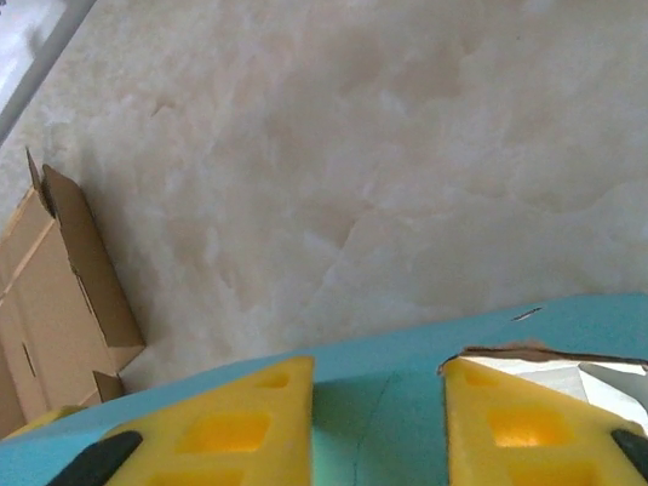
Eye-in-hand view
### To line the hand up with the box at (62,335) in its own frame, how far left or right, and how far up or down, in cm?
left by 28.2cm / down by 22.5cm

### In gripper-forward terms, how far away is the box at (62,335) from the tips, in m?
0.268m

